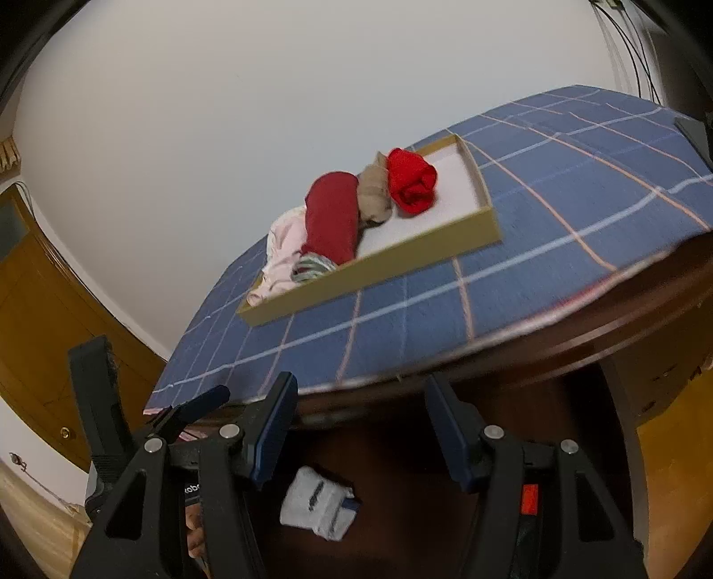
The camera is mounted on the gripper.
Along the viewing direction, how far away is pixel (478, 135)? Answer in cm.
36.0

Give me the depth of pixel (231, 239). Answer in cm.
79.1

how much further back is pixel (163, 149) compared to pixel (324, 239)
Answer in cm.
29.0

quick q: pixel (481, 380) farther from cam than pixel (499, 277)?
no

